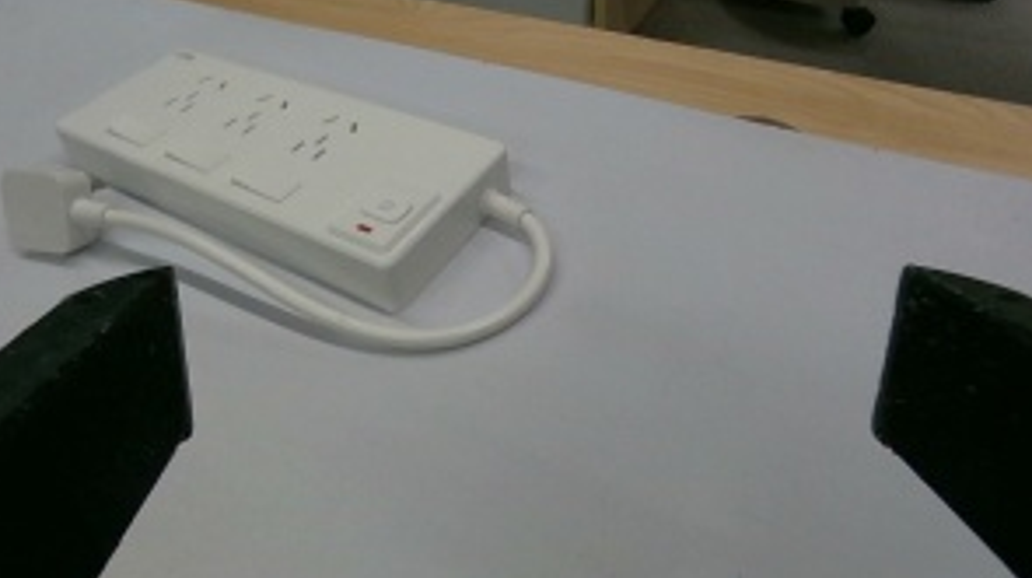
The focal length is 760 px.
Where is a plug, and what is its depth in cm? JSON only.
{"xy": [43, 187], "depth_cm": 31.8}
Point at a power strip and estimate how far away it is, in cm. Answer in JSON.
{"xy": [330, 183], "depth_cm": 31.3}
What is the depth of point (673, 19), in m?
1.779
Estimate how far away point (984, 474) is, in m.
0.080
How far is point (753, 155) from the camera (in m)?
0.341
